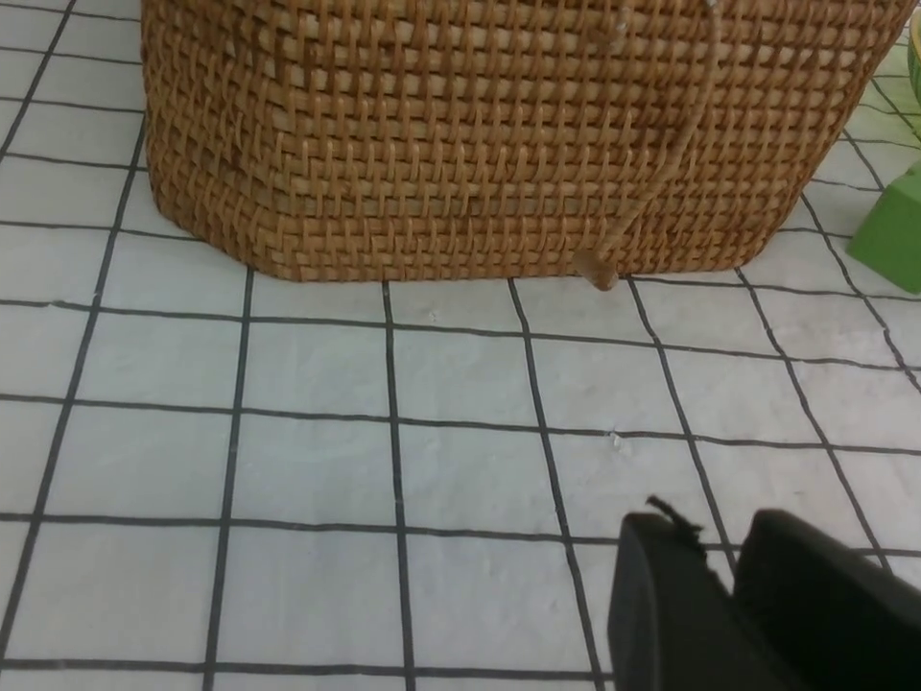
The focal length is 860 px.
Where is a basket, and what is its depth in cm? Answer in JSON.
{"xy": [485, 145], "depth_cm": 28.1}
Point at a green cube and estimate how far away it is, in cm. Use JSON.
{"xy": [916, 226], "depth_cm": 34.7}
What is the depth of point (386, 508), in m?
0.25
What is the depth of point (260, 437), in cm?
26.1
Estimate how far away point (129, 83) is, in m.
0.38
